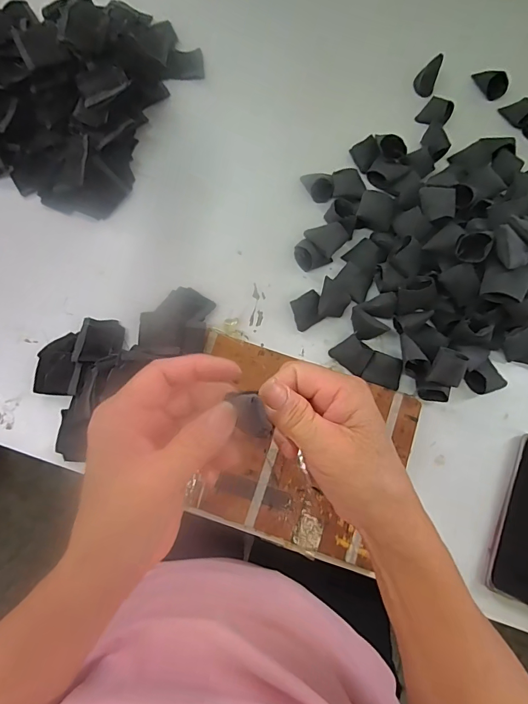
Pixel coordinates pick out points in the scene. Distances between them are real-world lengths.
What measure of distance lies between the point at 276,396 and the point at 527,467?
1.117 ft

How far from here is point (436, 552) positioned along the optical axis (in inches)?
8.67

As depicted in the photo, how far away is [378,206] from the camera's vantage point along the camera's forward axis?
453mm

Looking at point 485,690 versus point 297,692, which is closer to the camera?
point 485,690

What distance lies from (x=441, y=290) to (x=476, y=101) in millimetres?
302

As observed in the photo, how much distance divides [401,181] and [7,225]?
47.3cm

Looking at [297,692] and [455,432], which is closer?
[297,692]

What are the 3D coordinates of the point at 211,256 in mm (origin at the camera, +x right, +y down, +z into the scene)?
(-62, -113, 474)

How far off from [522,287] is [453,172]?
189 millimetres

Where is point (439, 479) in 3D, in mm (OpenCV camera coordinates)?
(186, 136, 424)

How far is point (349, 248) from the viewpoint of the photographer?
475 millimetres

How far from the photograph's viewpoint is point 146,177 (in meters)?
0.50

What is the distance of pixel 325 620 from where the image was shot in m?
0.37

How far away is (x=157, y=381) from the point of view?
0.684 feet

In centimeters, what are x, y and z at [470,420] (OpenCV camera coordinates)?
(22.6, 7.5, 43.6)

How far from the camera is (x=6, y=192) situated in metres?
0.49

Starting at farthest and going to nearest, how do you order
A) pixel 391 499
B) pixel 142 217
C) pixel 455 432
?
pixel 142 217
pixel 455 432
pixel 391 499

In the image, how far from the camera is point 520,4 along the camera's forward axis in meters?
0.60

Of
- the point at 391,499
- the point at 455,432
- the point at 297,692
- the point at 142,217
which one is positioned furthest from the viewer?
the point at 142,217

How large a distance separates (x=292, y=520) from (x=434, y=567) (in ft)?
0.65

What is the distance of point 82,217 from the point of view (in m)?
0.48

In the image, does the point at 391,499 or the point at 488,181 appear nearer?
the point at 391,499

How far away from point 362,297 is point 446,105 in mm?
279
